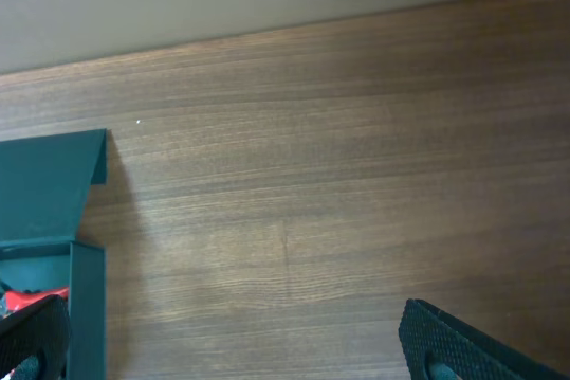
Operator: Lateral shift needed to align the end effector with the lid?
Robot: left 269 mm
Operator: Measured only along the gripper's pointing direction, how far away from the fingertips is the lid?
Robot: 283 mm
